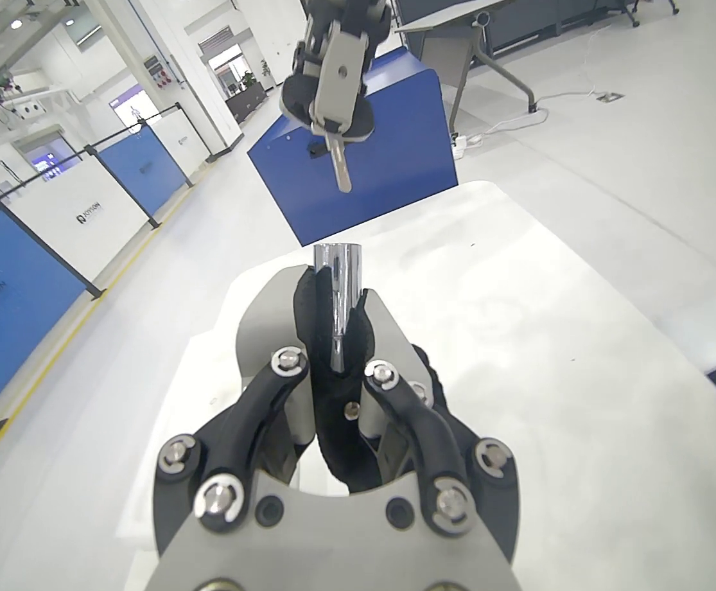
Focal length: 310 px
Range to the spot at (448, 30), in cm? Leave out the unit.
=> 207
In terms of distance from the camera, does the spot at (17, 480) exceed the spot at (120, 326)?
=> no
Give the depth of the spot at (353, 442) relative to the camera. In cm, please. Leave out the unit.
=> 11
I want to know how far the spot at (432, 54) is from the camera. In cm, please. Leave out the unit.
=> 244
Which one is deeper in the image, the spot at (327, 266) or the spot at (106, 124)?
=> spot at (106, 124)
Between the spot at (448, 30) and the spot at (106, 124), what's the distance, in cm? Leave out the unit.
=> 530
